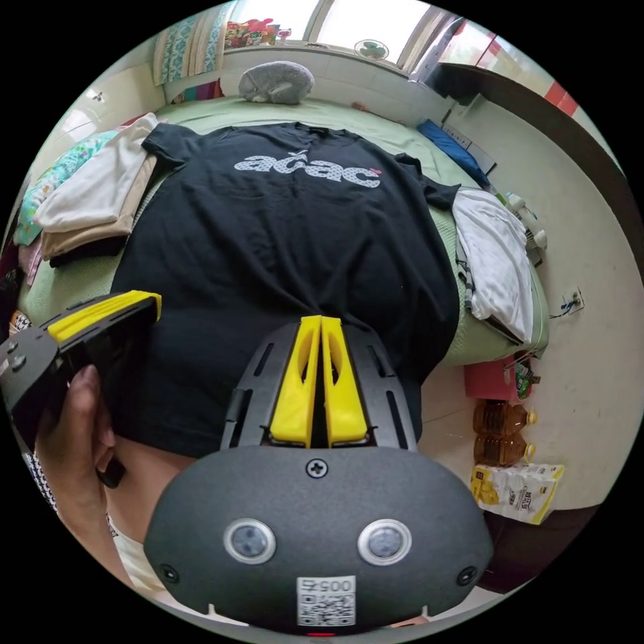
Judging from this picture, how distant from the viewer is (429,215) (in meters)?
0.258

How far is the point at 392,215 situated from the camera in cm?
25.7

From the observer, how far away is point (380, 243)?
0.231 meters

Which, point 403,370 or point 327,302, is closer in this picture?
point 327,302

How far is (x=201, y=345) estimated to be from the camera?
160 millimetres

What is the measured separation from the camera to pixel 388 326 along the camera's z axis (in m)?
0.215

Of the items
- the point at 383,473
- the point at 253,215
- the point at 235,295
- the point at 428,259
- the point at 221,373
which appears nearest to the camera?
the point at 383,473

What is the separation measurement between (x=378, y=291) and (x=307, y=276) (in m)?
0.086

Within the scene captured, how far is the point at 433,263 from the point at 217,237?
0.299m

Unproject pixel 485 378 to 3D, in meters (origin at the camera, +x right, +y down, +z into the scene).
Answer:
(0.728, 0.242, 0.628)

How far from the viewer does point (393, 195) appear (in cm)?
27.5

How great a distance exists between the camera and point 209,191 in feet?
0.710

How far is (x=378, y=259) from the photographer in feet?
0.733

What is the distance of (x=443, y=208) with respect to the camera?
303mm

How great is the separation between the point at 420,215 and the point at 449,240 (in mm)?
83

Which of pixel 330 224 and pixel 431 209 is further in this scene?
pixel 431 209

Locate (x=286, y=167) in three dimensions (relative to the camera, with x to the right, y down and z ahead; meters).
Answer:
(-0.067, -0.287, 0.265)

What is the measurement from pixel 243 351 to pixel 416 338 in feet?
0.676

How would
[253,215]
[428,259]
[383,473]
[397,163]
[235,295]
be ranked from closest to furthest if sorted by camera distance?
1. [383,473]
2. [235,295]
3. [253,215]
4. [428,259]
5. [397,163]

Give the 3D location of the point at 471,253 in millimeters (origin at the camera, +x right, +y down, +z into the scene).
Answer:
(266, -126, 257)

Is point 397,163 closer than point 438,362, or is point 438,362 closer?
point 438,362

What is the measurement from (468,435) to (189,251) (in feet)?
3.955

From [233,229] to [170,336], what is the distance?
14.6 centimetres
